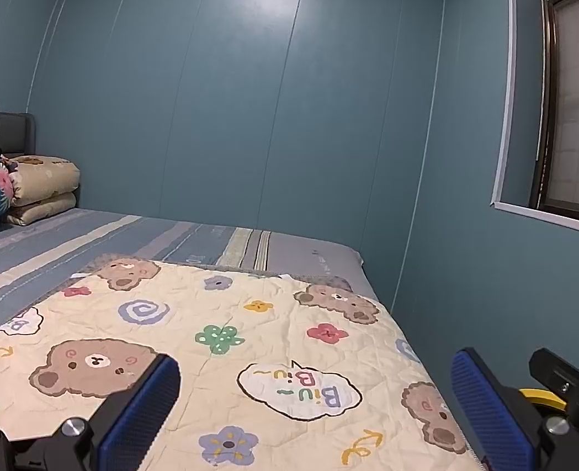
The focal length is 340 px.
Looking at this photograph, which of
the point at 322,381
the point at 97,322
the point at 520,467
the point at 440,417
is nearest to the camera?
the point at 520,467

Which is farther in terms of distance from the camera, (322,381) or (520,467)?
(322,381)

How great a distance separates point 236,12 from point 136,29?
2.151 feet

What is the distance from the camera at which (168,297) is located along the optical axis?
30.10 inches

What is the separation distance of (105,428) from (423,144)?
1988 millimetres

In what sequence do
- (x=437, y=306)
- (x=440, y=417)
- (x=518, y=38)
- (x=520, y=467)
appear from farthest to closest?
(x=437, y=306) > (x=518, y=38) > (x=440, y=417) > (x=520, y=467)

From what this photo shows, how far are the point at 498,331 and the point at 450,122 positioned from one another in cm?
106.7

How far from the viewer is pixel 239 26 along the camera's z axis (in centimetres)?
171.3

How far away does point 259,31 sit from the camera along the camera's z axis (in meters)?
1.72

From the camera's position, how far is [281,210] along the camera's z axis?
190.1cm

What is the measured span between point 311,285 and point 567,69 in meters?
1.22

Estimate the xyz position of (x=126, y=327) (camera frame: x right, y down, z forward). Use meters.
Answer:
(-0.333, 0.178, 0.611)

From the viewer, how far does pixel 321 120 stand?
5.907 feet

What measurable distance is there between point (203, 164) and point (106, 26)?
1259 mm

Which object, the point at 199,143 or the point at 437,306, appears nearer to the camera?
the point at 437,306

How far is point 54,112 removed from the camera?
1820mm

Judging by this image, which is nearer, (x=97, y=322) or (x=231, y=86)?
(x=97, y=322)

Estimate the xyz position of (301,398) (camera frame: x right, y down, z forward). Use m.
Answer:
(0.015, 0.252, 0.482)

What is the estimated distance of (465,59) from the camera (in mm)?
1339

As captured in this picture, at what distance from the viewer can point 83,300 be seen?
0.67 meters

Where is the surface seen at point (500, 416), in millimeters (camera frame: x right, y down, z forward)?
(60, 51, 73)

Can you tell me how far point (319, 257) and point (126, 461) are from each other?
144.6 centimetres

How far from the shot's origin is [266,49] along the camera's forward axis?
68.34 inches
